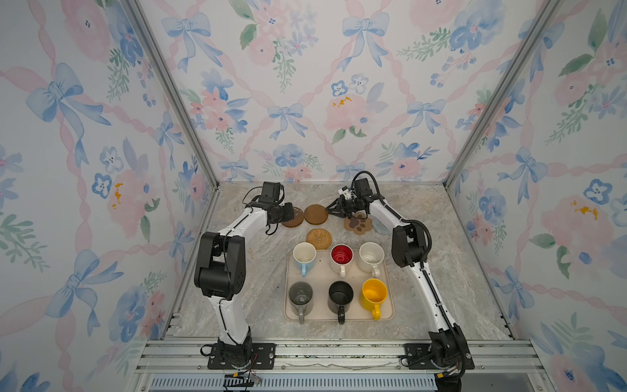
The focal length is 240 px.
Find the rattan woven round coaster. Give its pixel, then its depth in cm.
(321, 238), 102.2 cm
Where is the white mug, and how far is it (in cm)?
(371, 254), 93.5 cm
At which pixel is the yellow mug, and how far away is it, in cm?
(374, 291), 85.9 cm
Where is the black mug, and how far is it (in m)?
(340, 298), 0.866 m
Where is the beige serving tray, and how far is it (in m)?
(321, 275), 0.930 m
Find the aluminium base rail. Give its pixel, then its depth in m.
(302, 365), 0.742 m
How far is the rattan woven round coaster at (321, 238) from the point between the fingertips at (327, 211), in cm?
14.7
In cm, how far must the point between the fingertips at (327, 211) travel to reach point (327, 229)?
9.4
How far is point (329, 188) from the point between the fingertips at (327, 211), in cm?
15.0
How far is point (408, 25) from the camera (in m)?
0.764
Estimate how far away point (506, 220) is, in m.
0.898
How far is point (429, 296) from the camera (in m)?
0.704
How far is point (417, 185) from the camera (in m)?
1.234
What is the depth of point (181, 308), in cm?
86.3
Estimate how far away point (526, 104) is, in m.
0.806
